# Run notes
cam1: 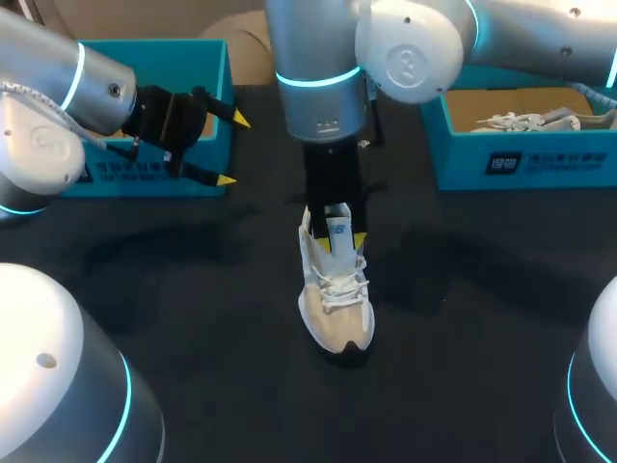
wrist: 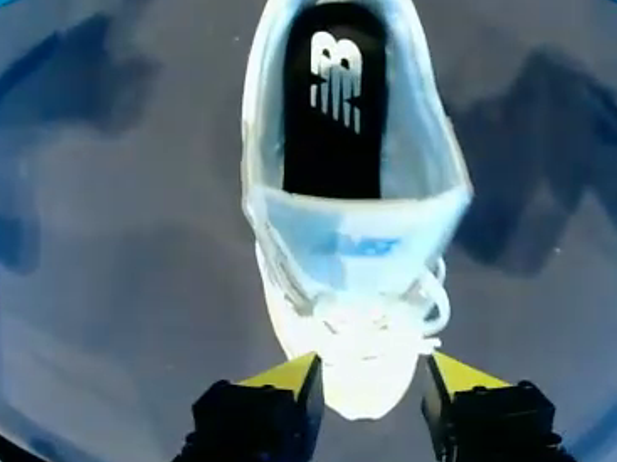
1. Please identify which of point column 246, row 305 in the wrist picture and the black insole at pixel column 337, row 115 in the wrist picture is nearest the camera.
the black insole at pixel column 337, row 115 in the wrist picture
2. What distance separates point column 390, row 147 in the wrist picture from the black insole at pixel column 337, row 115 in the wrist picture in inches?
1.4 inches
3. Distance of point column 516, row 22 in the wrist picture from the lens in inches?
7.9 inches
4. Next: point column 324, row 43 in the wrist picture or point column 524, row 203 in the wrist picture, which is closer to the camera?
point column 324, row 43 in the wrist picture
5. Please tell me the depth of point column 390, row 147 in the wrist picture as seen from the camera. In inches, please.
7.4 inches
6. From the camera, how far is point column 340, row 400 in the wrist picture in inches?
8.3 inches
